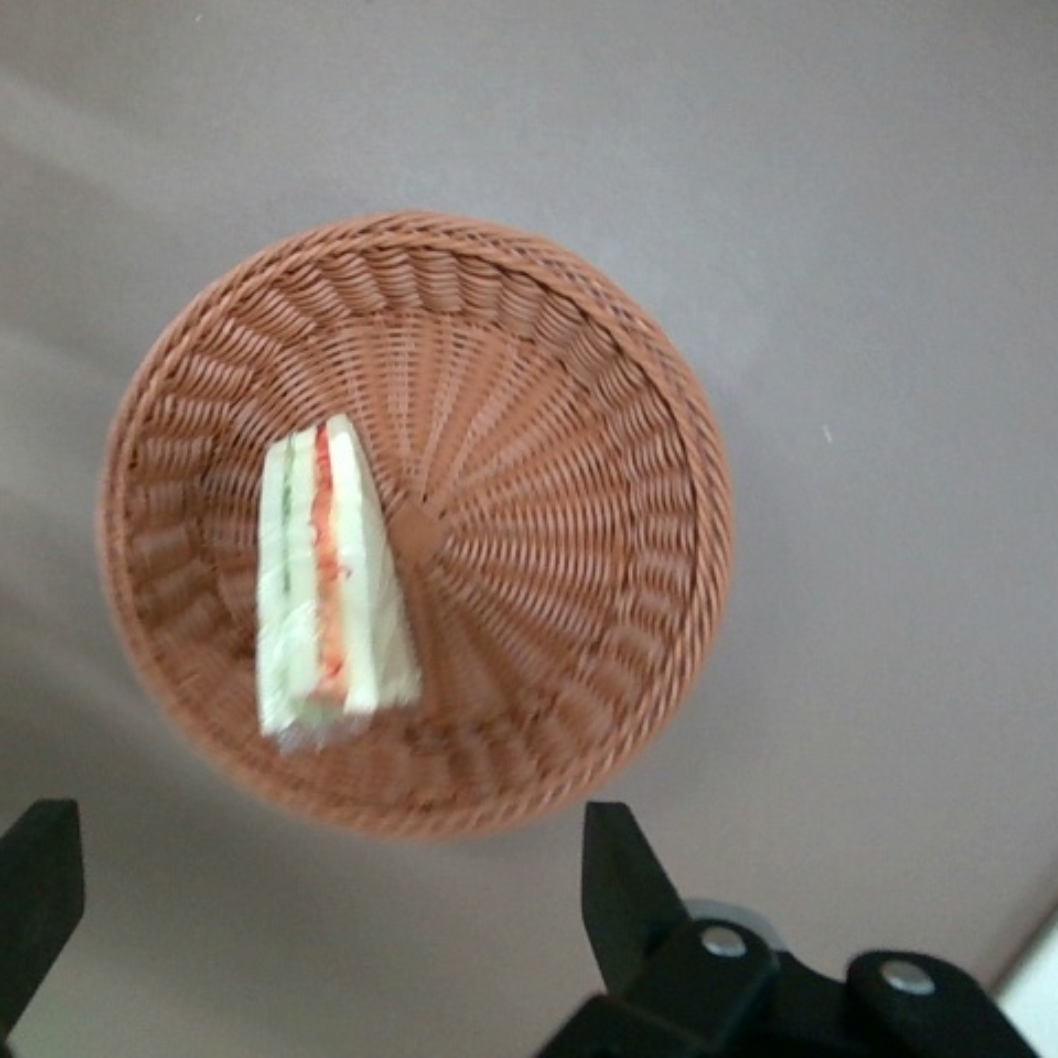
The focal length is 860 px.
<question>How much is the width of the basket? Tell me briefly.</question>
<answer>The physical width of the basket comes out to 11.4 in.</answer>
